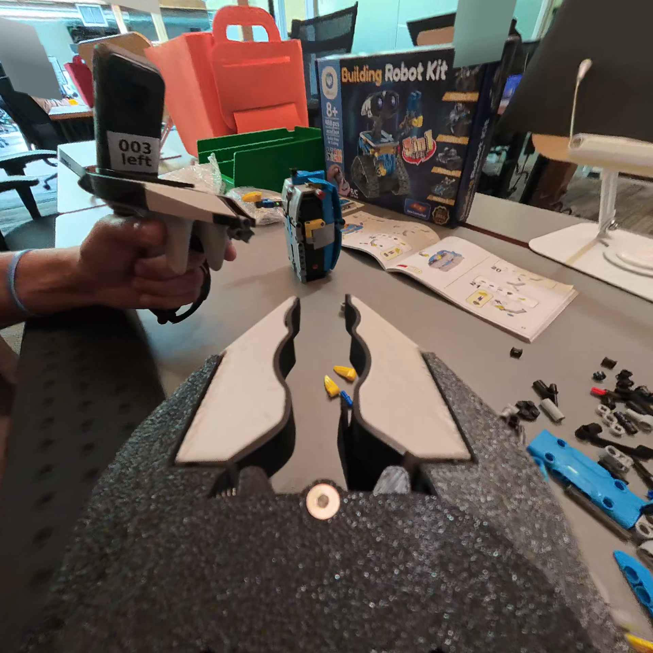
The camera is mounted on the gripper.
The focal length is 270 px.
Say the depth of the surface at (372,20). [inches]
Roughly 150.6 in from the viewpoint.

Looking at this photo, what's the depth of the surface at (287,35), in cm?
The camera is 458.1 cm from the surface at (287,35).

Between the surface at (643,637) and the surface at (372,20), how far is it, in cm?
About 578.4 cm apart.

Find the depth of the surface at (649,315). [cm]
The depth is 29.0 cm.

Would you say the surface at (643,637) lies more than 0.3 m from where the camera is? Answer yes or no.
no

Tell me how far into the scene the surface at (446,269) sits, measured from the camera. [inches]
Roughly 13.9 in.

